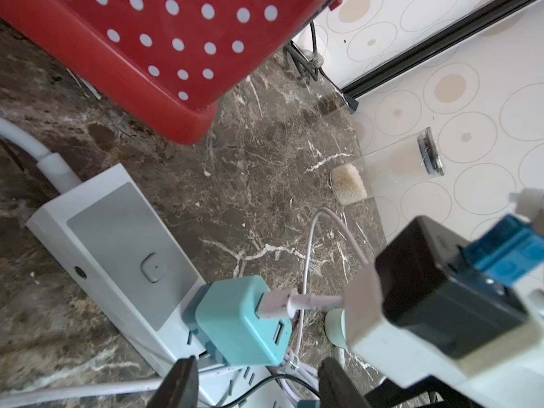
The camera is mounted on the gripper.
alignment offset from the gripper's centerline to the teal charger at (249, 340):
Left by 0.3 cm, then down by 2.3 cm
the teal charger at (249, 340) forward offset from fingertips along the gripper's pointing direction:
3.2 cm
